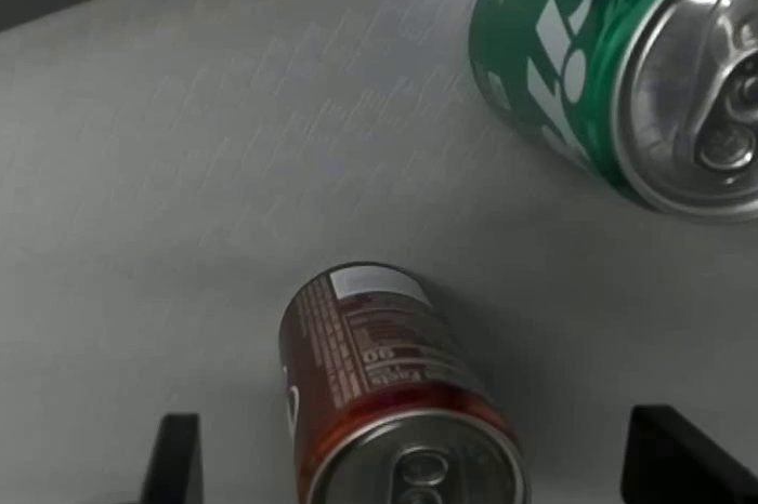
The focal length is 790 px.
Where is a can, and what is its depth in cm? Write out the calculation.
Pixel: (409, 460)
Opposite edges: (296, 483), (476, 377)
Span in pixels = sqrt((476 - 296)^2 + (483 - 377)^2) = 209 px
Actual span: about 5.3 cm
Depth = focal length * actual span / span in pixels = 790 * 5.3 / 209 = 20.0 cm
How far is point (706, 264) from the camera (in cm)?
27.7
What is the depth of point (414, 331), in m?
0.218
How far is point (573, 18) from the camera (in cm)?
16.6
